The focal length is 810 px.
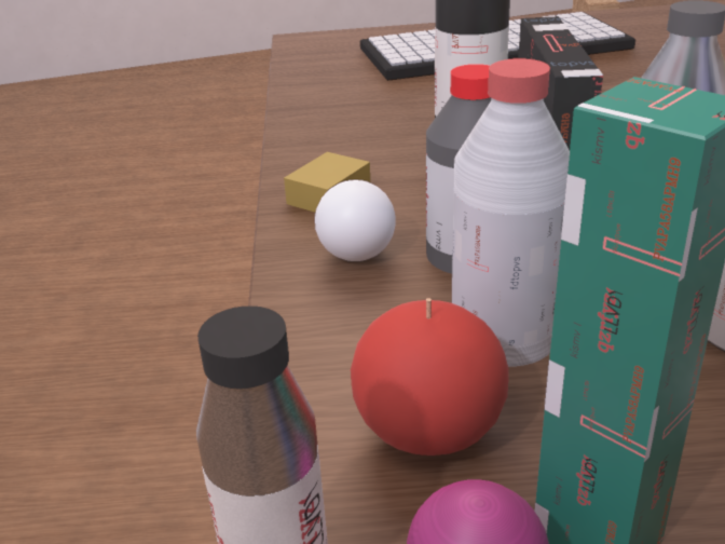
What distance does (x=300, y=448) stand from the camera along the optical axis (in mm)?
283

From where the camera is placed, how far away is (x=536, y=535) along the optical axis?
31.0cm

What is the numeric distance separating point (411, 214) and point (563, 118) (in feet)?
0.471

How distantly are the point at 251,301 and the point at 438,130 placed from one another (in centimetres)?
16.7

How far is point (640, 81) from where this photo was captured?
277 mm

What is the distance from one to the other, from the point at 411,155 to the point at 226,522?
0.487 metres

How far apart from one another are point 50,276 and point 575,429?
197.7cm

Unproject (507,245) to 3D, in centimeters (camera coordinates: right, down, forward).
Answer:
(7.6, -1.4, 42.9)

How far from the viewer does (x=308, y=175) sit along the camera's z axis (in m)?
0.651

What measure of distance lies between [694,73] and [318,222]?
0.819 ft

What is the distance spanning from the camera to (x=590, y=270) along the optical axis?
0.283 meters

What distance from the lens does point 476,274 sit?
44.7cm

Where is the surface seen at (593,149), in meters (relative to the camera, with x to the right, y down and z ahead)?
(0.074, -0.039, 0.262)

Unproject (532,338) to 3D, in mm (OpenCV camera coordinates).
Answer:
(96, 38, 462)

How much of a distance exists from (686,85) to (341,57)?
58.7 centimetres

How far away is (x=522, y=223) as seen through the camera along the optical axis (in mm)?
421

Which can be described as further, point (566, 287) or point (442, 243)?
point (442, 243)

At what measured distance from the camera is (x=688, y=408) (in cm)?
31.8

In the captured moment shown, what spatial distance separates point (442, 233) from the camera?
1.795 ft
